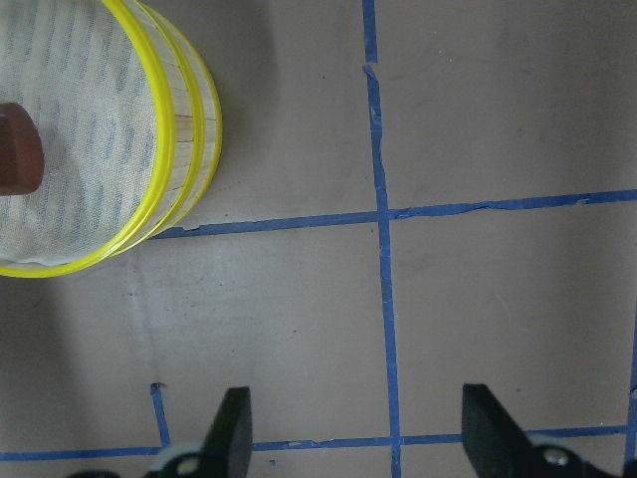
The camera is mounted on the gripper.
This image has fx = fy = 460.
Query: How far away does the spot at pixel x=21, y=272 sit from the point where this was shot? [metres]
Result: 0.334 m.
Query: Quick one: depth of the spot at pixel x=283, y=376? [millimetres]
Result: 469 mm.
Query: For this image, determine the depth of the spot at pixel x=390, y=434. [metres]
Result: 0.477 m.
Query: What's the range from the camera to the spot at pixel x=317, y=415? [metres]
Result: 0.477 m.
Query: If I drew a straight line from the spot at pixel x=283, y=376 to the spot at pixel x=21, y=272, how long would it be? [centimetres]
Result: 25.2 cm.
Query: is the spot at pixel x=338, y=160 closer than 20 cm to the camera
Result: No.
